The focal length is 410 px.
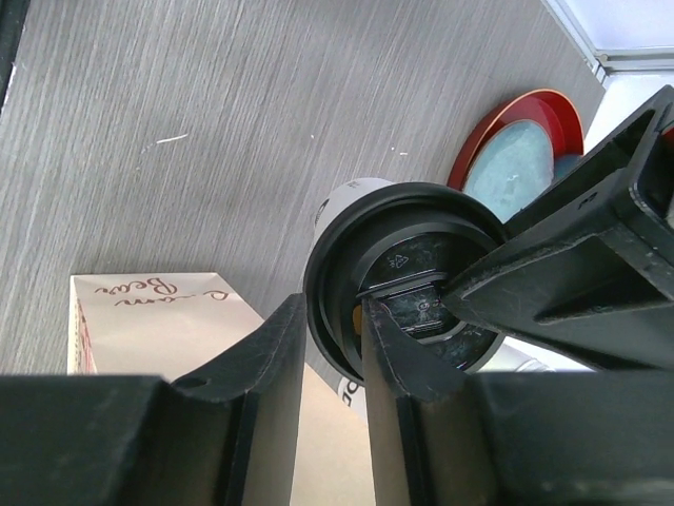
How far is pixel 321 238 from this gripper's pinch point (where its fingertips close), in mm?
23

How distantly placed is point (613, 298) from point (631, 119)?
6.4 centimetres

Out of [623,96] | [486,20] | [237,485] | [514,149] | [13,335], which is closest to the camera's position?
[237,485]

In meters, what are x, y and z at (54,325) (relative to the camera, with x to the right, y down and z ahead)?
(-0.217, 0.055, 0.311)

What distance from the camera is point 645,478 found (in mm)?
29

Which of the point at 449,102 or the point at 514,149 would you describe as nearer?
the point at 449,102

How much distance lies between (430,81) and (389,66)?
0.199ft

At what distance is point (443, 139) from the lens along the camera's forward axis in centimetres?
48.4

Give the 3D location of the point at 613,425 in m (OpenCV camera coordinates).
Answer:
(0.021, 0.013, 0.031)

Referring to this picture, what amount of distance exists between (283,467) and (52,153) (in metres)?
0.286

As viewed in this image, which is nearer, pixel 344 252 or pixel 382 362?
pixel 382 362

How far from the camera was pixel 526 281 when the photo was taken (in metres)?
0.119

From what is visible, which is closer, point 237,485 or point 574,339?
point 237,485

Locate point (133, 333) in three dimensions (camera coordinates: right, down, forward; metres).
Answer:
(-0.123, 0.048, 0.245)

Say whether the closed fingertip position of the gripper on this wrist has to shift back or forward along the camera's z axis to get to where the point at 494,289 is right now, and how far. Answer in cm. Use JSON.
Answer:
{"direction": "back", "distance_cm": 1.9}

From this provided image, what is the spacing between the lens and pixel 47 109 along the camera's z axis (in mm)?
267

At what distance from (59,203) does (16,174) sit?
0.030m

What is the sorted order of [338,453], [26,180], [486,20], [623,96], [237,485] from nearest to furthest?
[237,485]
[338,453]
[26,180]
[486,20]
[623,96]

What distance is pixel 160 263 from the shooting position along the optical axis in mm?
342

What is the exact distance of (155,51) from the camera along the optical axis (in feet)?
0.955

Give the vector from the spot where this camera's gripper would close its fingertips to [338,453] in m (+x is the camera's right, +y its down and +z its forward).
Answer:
(0.003, 0.076, 0.043)

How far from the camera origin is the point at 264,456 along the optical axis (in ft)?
0.217

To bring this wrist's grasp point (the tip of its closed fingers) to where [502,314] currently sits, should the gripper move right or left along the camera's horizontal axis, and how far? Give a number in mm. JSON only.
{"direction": "right", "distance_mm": 57}

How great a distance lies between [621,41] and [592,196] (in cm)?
72.8

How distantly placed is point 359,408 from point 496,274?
0.396 m

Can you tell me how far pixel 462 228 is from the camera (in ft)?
0.469

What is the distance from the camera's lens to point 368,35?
383mm
